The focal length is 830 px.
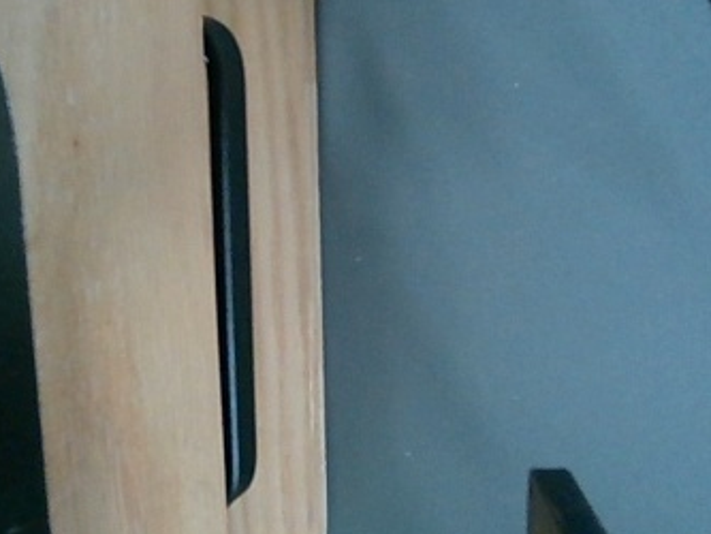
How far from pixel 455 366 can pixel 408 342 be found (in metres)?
0.025

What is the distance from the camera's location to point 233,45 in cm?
26.0

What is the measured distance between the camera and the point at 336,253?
403 millimetres

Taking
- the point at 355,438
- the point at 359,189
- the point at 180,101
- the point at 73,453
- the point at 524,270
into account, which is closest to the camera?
the point at 73,453

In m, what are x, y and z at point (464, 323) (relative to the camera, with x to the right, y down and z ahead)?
(0.050, 0.026, 0.385)

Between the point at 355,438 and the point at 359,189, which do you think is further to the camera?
the point at 355,438

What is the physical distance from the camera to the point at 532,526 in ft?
0.447

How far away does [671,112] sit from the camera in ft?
1.063

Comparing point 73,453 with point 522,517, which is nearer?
point 73,453

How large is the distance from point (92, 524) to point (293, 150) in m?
0.223

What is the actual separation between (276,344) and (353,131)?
0.105 meters

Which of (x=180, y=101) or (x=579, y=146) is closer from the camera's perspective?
(x=180, y=101)

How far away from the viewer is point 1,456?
107 millimetres

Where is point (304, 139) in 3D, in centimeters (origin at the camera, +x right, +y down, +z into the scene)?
(-2.4, -5.8, 37.4)

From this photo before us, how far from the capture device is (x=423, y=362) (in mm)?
398

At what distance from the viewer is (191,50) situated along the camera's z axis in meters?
0.200

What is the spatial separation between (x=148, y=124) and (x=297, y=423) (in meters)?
0.233

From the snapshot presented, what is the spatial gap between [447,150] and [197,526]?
21.4 centimetres

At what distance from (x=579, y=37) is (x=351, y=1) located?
0.104 metres

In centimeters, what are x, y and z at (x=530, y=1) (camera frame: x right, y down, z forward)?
(7.2, -11.0, 33.5)

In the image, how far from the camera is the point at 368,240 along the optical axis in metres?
0.394

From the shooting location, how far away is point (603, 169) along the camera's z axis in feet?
1.118

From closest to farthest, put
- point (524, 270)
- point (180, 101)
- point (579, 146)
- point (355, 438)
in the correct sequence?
1. point (180, 101)
2. point (579, 146)
3. point (524, 270)
4. point (355, 438)
